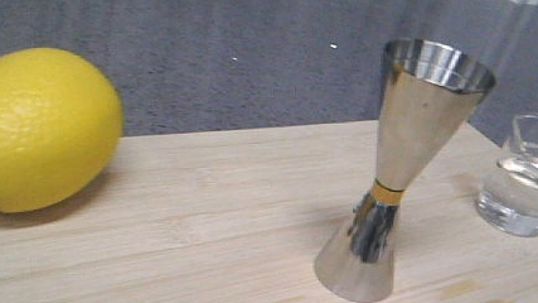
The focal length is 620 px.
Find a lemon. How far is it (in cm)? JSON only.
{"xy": [28, 128], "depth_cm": 25.8}
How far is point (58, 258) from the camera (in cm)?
27.2
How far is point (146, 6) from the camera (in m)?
0.59
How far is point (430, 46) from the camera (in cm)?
26.2
